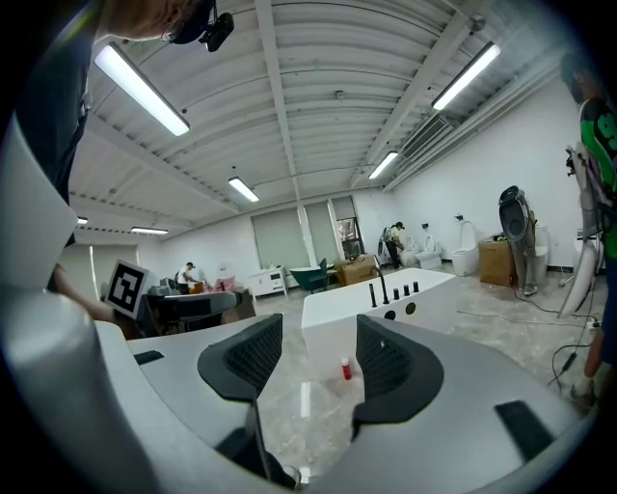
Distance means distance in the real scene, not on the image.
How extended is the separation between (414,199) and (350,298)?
12.927 feet

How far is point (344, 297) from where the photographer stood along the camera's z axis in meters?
1.443

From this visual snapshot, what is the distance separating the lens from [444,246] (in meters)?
2.965

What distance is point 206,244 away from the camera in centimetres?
428.4

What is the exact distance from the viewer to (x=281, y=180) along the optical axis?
3420 mm

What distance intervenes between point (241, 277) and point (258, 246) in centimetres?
113.8

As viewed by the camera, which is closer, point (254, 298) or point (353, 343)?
point (353, 343)

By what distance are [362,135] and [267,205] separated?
3.195 metres

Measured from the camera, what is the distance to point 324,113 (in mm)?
1626

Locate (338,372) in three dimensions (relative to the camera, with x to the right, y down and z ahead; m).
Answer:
(0.212, 1.084, 0.991)

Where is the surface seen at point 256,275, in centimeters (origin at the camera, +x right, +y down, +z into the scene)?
(-160.4, 87.3, 392.8)

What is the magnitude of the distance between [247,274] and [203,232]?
215.4 cm

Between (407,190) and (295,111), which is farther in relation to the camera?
(407,190)

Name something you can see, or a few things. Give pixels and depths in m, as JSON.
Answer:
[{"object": "tub", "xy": [387, 308], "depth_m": 1.008}]

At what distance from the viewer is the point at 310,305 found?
1.413m

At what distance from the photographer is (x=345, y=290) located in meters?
1.634

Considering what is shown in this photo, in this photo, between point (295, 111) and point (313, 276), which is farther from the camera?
point (313, 276)

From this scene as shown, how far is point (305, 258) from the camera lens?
4589mm
